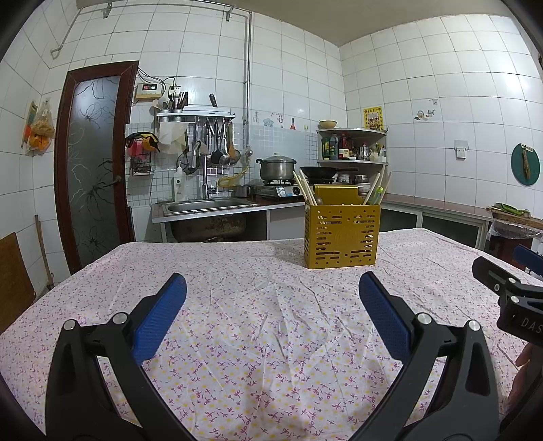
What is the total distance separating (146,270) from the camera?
0.377 meters

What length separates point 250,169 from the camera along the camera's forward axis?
1684 millimetres

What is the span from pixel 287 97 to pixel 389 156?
3.899 ft

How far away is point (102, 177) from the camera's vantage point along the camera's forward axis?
3.620ft

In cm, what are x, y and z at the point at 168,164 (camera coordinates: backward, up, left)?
(-134.8, 37.5, 73.7)

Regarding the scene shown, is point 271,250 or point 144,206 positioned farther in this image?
point 144,206

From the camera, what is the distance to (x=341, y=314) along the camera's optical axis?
0.257m

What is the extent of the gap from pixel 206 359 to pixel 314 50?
2.720 meters

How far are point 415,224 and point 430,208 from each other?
0.562 ft

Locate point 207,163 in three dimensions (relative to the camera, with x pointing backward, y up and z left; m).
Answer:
(-1.408, 0.378, 0.453)

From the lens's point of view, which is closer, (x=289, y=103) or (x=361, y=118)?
(x=289, y=103)

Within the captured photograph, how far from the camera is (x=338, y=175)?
2086 mm

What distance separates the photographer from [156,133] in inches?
47.35

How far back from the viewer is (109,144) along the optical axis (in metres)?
1.088

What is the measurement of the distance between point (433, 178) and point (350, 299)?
188.6 cm

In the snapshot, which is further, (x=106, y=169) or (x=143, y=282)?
(x=106, y=169)

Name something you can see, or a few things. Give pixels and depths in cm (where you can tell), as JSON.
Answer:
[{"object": "door", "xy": [92, 170]}, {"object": "floral cloth", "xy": [258, 305], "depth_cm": 28.8}, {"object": "pot", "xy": [277, 168], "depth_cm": 138.8}, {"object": "yellow slotted utensil holder", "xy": [341, 236], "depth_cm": 40.0}, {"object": "steel sink", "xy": [207, 205]}]

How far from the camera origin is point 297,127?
6.183 ft
